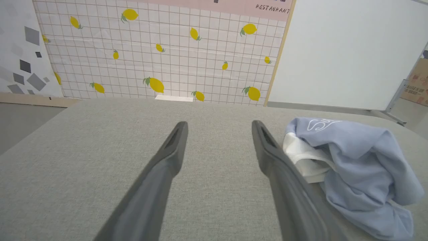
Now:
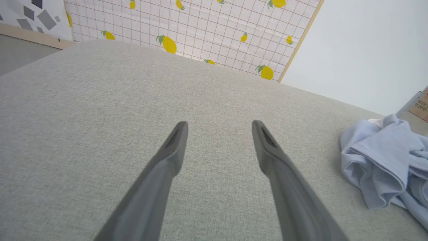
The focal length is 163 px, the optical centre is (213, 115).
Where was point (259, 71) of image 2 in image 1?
[246, 92]
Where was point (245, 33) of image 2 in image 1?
[225, 62]
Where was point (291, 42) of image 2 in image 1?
[270, 61]
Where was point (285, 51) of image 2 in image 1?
[265, 70]
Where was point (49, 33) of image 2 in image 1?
[40, 93]
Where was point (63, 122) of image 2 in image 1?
[55, 206]
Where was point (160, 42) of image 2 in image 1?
[147, 84]
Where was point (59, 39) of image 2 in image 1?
[50, 98]
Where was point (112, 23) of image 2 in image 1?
[99, 75]
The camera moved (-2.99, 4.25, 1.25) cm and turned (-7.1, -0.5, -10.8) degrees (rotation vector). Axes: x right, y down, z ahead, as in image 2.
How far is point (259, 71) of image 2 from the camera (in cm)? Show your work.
Same point in image 1: (246, 92)
Lens distortion: small
Corrected for the turn = (246, 92) rotated by (7.1, 0.5, 10.8) degrees = (254, 78)
Parallax in y = 78 - 71 = 7 px, too small to triangulate
Depth by eye ≈ 96.8 cm
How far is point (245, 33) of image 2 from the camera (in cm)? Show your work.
Same point in image 1: (225, 62)
Lens distortion: small
Corrected for the turn = (225, 62) rotated by (7.1, 0.5, 10.8) degrees = (239, 42)
Parallax in y = 42 - 33 = 9 px, too small to triangulate
Depth by eye ≈ 85.1 cm
